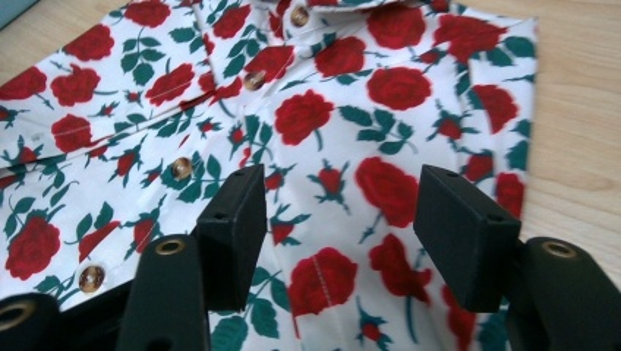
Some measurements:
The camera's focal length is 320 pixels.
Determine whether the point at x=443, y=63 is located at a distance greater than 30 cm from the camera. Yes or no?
No.
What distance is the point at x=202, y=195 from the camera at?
In camera coordinates, the point at x=202, y=195 has a depth of 16.7 cm.
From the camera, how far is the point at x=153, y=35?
Measured from the camera, the point at x=153, y=35 is 23.3 cm away.
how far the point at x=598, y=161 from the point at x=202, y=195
The segment joining the point at x=598, y=161 and the point at x=202, y=195 has a length of 18.7 cm.
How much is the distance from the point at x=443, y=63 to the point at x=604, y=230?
The actual distance between the point at x=443, y=63 and the point at x=604, y=230 is close to 10.9 cm.
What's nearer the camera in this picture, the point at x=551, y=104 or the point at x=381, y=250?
Between the point at x=551, y=104 and the point at x=381, y=250, the one closer to the camera is the point at x=381, y=250.
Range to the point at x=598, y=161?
Measured from the camera, the point at x=598, y=161 is 14.0 cm away.
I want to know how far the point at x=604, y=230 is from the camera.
From the lens, the point at x=604, y=230 is about 12.7 cm away.
